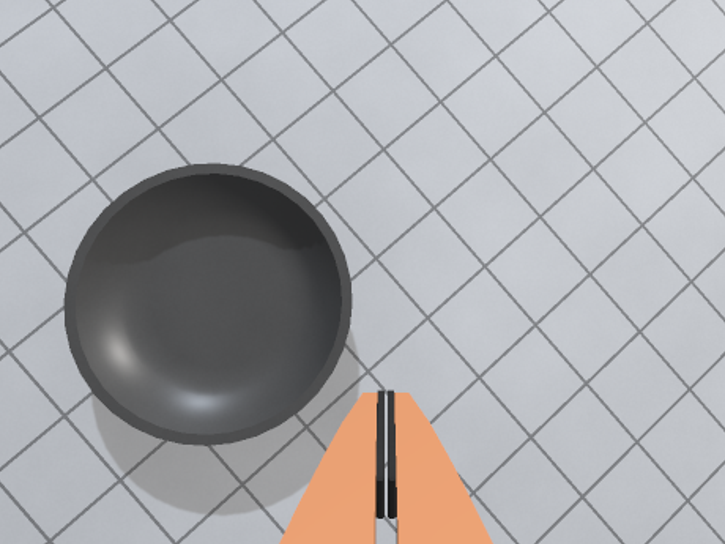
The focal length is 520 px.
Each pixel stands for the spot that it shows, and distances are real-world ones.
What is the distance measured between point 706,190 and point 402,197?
0.104 m

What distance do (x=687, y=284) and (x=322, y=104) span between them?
13.5cm

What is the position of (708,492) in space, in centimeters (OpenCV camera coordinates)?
(11.2, 7.1, 16.7)

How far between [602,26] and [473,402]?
0.440ft

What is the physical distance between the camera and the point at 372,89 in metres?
0.166

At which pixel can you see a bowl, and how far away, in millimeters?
[208, 305], 157 millimeters

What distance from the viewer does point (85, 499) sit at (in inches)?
6.21

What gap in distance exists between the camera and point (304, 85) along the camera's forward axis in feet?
0.542

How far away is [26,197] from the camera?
16.0cm

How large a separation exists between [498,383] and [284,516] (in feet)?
0.251

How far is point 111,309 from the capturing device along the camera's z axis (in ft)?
0.501

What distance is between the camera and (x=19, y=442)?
0.517 ft

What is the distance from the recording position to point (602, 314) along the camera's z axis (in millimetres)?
167

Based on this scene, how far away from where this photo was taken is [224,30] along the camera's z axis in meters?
0.165

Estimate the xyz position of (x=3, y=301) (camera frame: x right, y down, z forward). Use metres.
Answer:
(-0.106, 0.008, 0.159)
